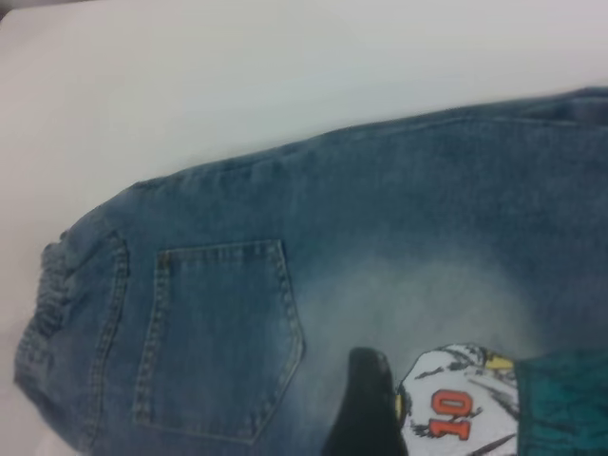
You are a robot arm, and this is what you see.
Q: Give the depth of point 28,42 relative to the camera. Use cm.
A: 62.4 cm
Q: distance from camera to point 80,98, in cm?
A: 54.0 cm
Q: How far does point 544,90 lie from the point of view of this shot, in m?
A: 0.315 m
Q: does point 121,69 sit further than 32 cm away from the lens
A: yes
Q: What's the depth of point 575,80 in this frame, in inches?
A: 12.1 in
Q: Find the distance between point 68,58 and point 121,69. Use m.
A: 0.090 m
